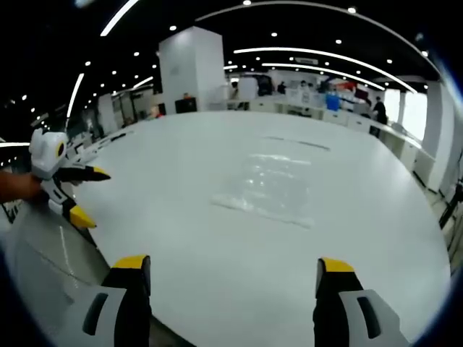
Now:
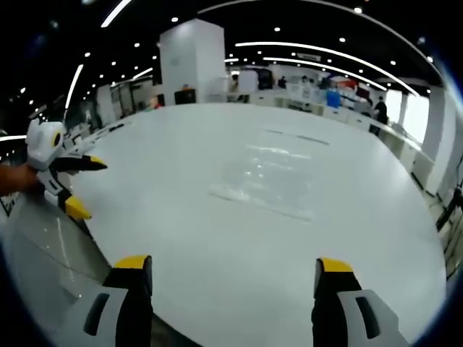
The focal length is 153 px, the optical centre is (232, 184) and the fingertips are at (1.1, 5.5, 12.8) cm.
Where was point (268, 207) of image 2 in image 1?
[270, 215]
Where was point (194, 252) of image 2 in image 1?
[195, 260]
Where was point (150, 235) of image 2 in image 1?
[151, 242]
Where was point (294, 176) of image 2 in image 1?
[296, 182]
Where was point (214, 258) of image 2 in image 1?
[215, 266]
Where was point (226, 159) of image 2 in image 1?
[228, 168]
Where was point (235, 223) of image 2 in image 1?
[237, 231]
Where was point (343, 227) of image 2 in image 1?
[343, 231]
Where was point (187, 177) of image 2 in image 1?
[189, 187]
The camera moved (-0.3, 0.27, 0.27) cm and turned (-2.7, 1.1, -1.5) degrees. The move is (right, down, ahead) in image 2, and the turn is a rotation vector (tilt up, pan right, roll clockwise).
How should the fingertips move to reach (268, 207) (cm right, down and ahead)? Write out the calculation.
In image 1: (270, 215)
Lens distortion: small
Without the rotation = (270, 215) rotated by (2.7, -1.1, 1.5) degrees = (266, 208)
Shift in x = 266 − 268 = -2 px, too small to triangulate
Estimated depth ≈ 22.8 cm
Right of the camera ≈ 5.6 cm
Down from the camera ≈ 3.6 cm
From the fingertips = (right, down, depth) − fingertips = (5.6, 3.6, 22.8) − (1.1, 5.5, 12.8) = (4.5, -1.9, 10.0) cm
Is that point where the fingertips would close? no
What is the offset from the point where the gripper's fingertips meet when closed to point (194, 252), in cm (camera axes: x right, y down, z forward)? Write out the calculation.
In image 1: (195, 260)
Lens distortion: too large to triangulate
Estimated depth ≈ 16.9 cm
Right of the camera ≈ -4.5 cm
Down from the camera ≈ 8.3 cm
From the fingertips = (right, down, depth) − fingertips = (-4.5, 8.3, 16.9) − (1.1, 5.5, 12.8) = (-5.6, 2.8, 4.1) cm
Is that point where the fingertips would close? no
